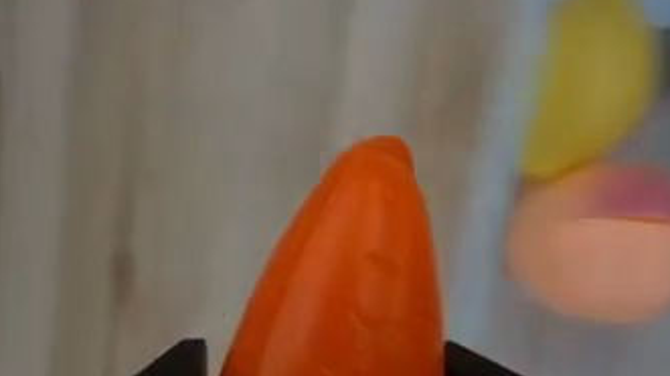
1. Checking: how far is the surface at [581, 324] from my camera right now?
232 mm.
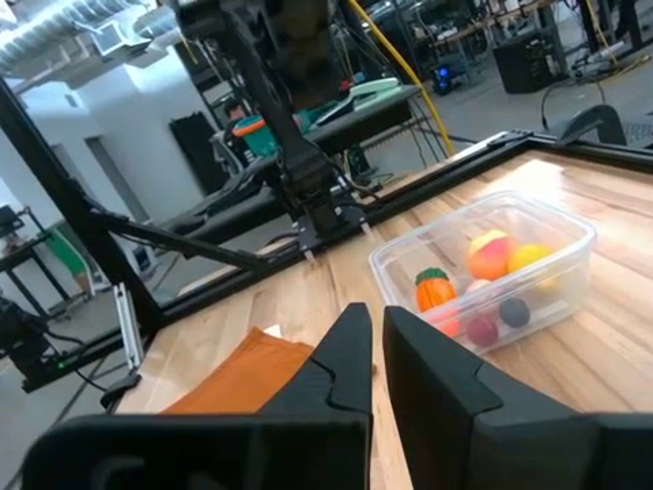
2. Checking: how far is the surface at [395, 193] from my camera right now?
806 mm.
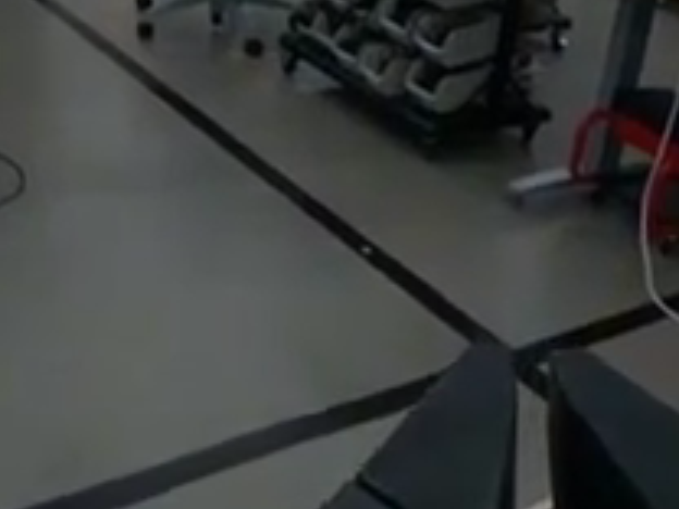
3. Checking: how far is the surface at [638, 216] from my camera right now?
3298 mm.
